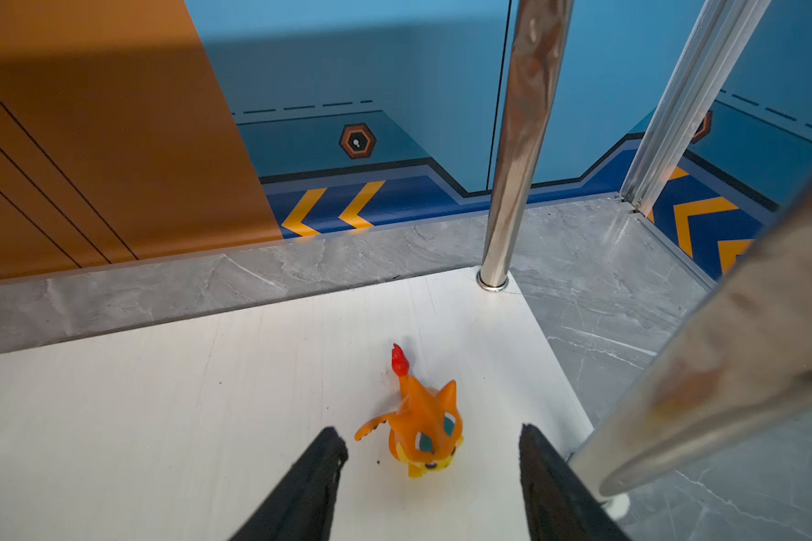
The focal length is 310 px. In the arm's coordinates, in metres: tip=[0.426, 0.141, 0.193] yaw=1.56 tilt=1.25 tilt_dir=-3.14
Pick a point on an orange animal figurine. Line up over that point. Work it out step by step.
Orange animal figurine: at (424, 428)
Going straight down, the gripper lands at: (433, 512)
Error right in the picture ≈ -0.003 m
Error up in the picture ≈ 0.023 m
Picture right, in the arm's axes = (cos(yaw), sin(yaw)) = (cos(1.56), sin(1.56)) = (0.011, 1.000)
Picture up, in the arm's axes = (-sin(yaw), cos(yaw)) = (-1.000, 0.011)
Move = error right × picture right + error up × picture up = -0.003 × (0.011, 1.000) + 0.023 × (-1.000, 0.011) = (-0.023, -0.003) m
New position = tip + move = (0.426, 0.141) + (-0.023, -0.003) = (0.403, 0.138) m
Length of the move = √((-0.023)² + (-0.003)²) = 0.023 m
Already lined up (within 0.02 m)? 0.023 ≥ 0.02, so no
